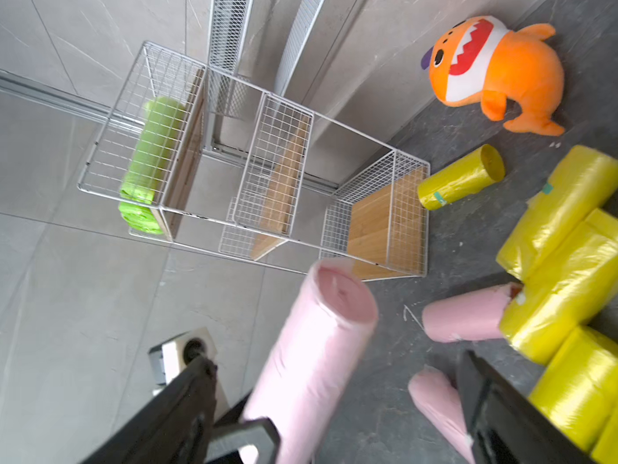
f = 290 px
Which side of the yellow roll located at (x=477, y=170), left or right in the camera view, faces away from the pink roll located at (x=289, y=407)? right
Would sliding the pink roll located at (x=289, y=407) a little leftward in the image bring it nearer to the yellow roll located at (x=477, y=170)? no
Would an on-camera flash light the pink roll located at (x=289, y=407) less strongly than the yellow roll located at (x=477, y=170)? no
If the gripper always grabs whichever remaining object is closest to the camera, would it grab the pink roll located at (x=289, y=407) earlier than the yellow roll located at (x=477, y=170)? yes
